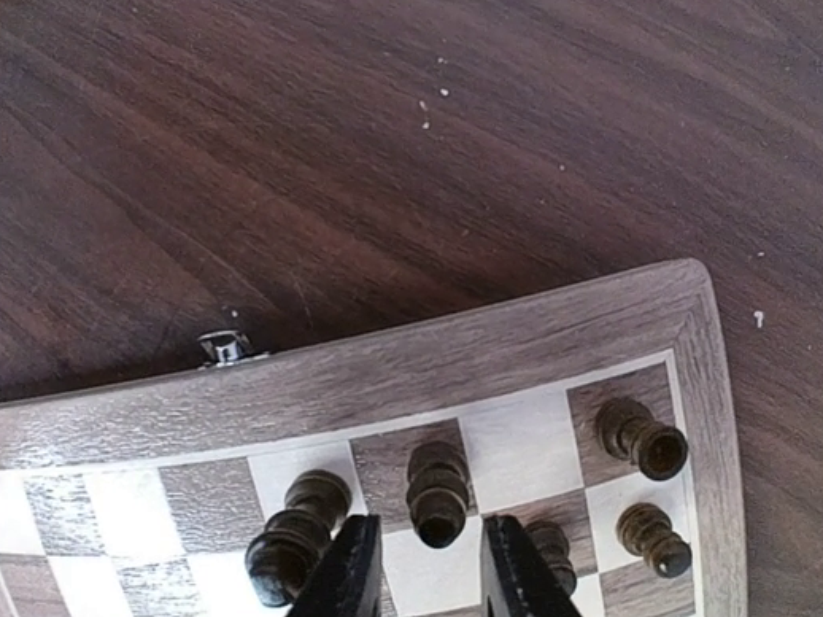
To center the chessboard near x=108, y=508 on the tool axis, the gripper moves 0.10 metres to the left and 0.04 metres down.
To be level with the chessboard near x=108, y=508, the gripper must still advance 0.03 metres.
